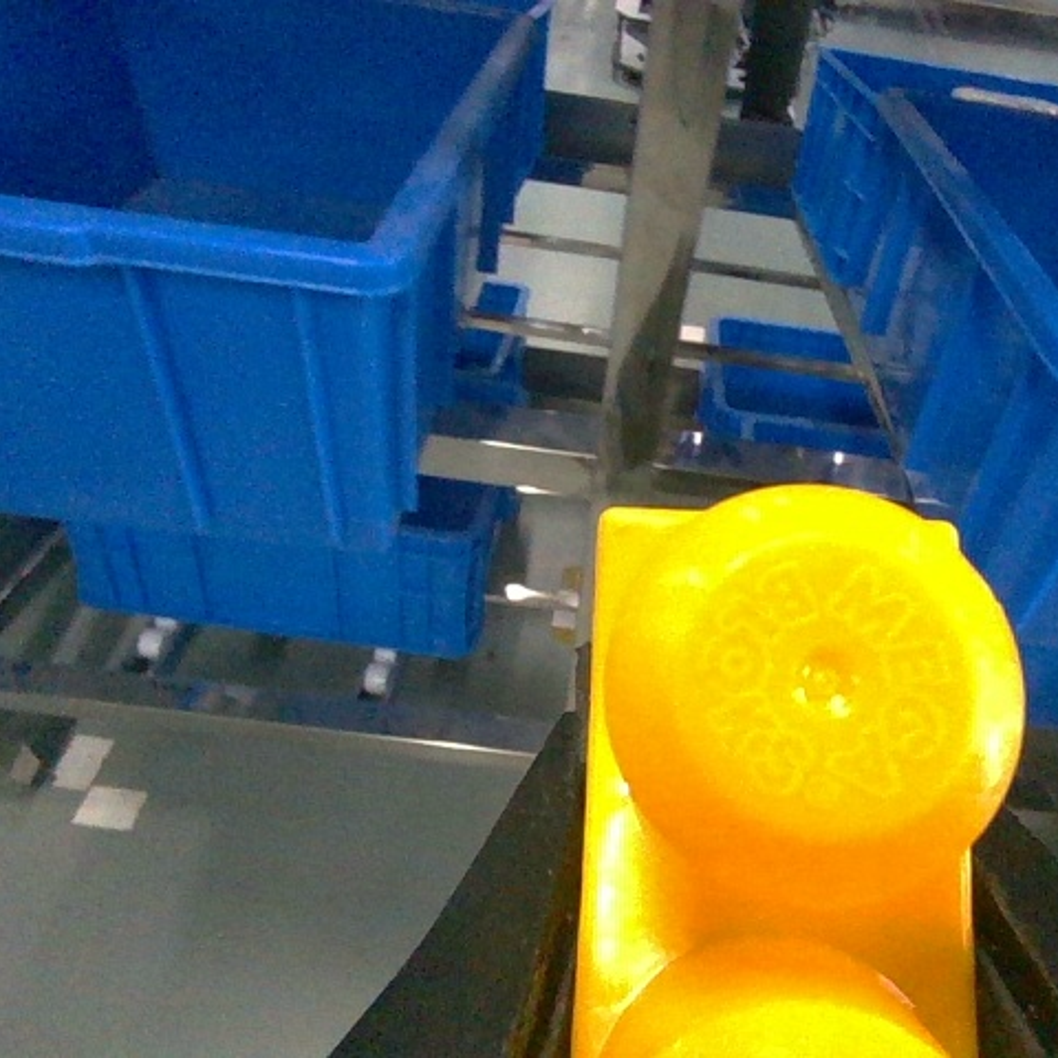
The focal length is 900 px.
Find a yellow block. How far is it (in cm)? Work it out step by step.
Position in the image: (801, 704)
Edges: (586, 765), (1008, 789)
Size in the image = √((1008 - 586)² + (789 - 765)²) = 423 px
Real size ≈ 3.1 cm
Distance from the camera = focal length · real size / size in the image = 900 · 3.1 / 423 = 6.6 cm
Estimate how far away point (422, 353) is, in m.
0.46
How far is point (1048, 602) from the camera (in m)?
0.45
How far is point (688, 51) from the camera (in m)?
0.39
